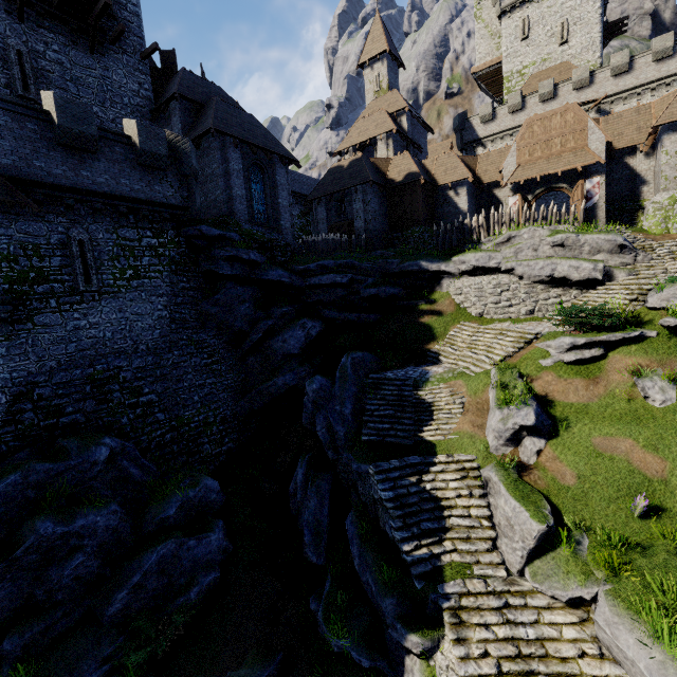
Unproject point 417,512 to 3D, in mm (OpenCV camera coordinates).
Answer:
(2697, 5956, 11586)

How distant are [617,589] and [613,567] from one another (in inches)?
18.5

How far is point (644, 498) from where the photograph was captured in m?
10.0

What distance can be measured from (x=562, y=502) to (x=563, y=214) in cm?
1838

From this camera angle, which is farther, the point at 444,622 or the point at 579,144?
the point at 579,144

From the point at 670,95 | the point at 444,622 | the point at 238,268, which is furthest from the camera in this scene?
the point at 670,95

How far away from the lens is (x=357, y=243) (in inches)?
1126

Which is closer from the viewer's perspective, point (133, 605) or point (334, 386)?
point (133, 605)

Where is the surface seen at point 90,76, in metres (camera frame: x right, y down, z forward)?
(-14.23, -15.02, 19.42)

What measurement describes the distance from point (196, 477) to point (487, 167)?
33.2 metres

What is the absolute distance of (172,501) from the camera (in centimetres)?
1352

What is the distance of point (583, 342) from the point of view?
43.1 ft

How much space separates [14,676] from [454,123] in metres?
53.7

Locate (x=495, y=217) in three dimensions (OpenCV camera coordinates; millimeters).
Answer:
(10760, -8297, 23188)

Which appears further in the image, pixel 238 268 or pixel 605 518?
pixel 238 268

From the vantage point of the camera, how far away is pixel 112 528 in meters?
11.9

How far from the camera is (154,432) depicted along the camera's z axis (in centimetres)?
1605

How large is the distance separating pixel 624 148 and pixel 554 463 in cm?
2623

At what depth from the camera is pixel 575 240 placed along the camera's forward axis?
18.6 meters

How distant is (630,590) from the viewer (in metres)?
7.96

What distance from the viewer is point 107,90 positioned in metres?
20.1

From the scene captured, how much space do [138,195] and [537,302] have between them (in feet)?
71.7

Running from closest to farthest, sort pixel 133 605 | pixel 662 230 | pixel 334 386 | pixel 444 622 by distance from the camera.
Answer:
pixel 444 622 → pixel 133 605 → pixel 334 386 → pixel 662 230
